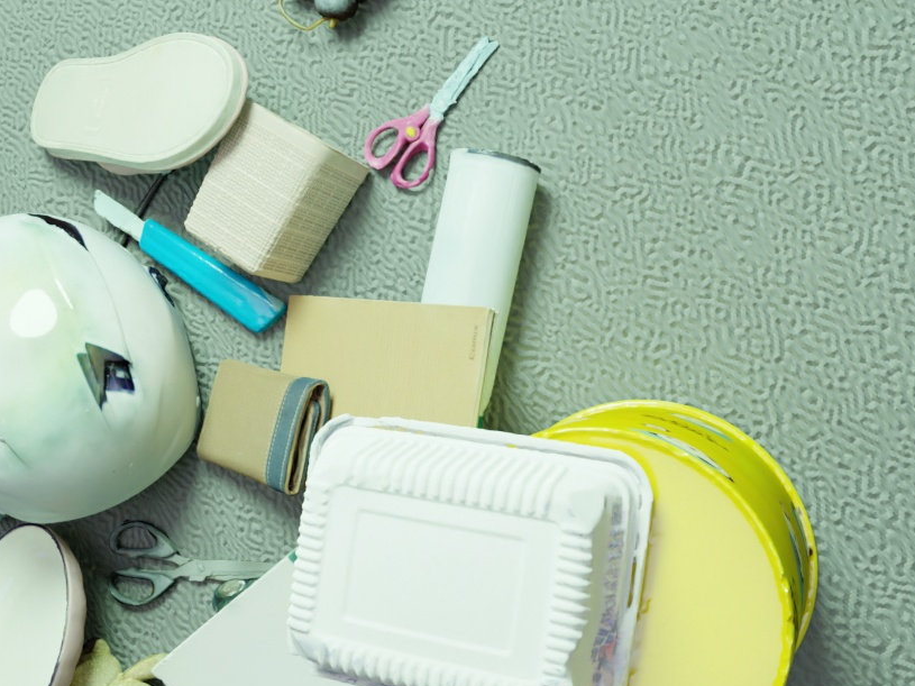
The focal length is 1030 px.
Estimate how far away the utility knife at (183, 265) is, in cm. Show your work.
Edge pixels: (94, 201), (275, 322)
Physical span parallel to the image plane ~ 18.0 cm
Apparent span = sqrt((275 - 94)**2 + (322 - 201)**2) = 218 px
Distance = focal length * physical span / apparent span = 1030 * 18.0 / 218 = 85.0 cm
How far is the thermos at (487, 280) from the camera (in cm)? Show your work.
Edge pixels: (532, 163), (479, 417)
Physical span parallel to the image plane ~ 18.9 cm
Apparent span = sqrt((532 - 479)**2 + (417 - 163)**2) = 259 px
Distance = focal length * physical span / apparent span = 1030 * 18.9 / 259 = 75.2 cm
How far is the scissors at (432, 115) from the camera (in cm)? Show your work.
Edge pixels: (483, 37), (402, 189)
Physical span parallel to the image plane ~ 13.2 cm
Apparent span = sqrt((483 - 402)**2 + (189 - 37)**2) = 172 px
Distance = focal length * physical span / apparent span = 1030 * 13.2 / 172 = 79.0 cm
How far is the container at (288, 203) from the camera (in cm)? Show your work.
Edge pixels: (309, 133), (232, 265)
Physical span parallel to the image plane ~ 11.8 cm
Apparent span = sqrt((309 - 232)**2 + (265 - 133)**2) = 153 px
Distance = focal length * physical span / apparent span = 1030 * 11.8 / 153 = 79.4 cm
